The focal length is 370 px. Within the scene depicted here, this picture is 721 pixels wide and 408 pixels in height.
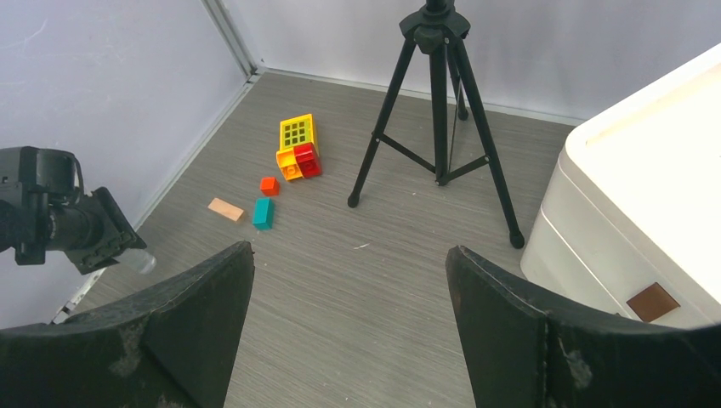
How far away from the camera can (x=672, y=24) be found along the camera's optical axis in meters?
0.462

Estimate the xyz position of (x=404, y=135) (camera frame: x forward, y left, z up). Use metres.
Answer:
(0.676, -0.089, 0.134)

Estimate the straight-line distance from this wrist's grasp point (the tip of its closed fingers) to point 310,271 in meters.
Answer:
0.436

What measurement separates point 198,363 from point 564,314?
0.091 meters

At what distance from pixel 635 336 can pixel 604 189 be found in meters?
0.272

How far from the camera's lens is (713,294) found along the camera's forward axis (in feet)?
0.737

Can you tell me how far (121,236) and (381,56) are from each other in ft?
1.788

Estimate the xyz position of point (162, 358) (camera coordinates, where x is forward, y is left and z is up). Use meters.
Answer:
(0.079, 0.042, -0.033)

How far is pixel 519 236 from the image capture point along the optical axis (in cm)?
50.7

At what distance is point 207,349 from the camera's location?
103mm

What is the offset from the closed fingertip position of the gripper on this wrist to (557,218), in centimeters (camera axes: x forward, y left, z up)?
(20.4, -19.7, 0.9)

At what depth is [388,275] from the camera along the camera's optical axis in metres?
0.540

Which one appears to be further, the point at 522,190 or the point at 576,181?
the point at 522,190

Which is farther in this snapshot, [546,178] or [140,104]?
[140,104]

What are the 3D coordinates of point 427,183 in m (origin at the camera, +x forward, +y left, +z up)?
(0.611, -0.118, 0.042)

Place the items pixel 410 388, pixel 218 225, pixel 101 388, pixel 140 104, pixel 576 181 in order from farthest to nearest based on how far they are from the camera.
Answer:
pixel 140 104
pixel 218 225
pixel 410 388
pixel 576 181
pixel 101 388

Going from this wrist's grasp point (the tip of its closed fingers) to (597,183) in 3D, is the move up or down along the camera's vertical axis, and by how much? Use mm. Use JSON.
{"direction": "up", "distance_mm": 37}

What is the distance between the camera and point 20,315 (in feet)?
2.110

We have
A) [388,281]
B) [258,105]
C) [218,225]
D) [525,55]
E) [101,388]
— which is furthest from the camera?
[258,105]

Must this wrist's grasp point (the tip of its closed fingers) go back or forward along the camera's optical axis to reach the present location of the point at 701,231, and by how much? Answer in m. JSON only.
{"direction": "forward", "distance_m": 0.102}

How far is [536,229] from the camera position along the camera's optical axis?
15.97 inches

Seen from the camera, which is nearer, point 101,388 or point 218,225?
point 101,388

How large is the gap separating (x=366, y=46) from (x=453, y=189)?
0.335 meters

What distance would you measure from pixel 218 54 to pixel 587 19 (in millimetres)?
728

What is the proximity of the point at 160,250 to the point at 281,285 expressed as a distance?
0.836ft

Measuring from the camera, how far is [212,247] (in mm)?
639

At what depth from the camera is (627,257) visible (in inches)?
11.06
